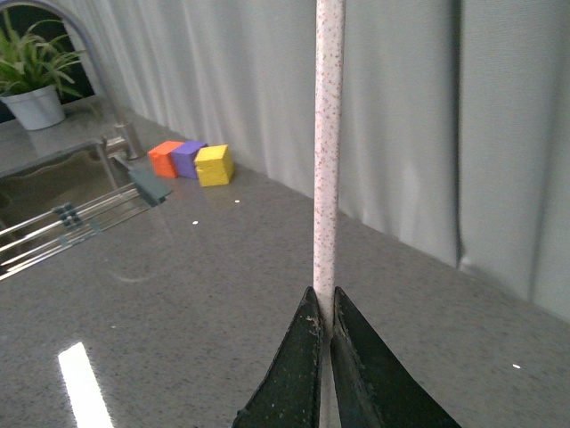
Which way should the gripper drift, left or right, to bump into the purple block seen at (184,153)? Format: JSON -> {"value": "left"}
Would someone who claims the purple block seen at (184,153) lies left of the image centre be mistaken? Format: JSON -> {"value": "no"}
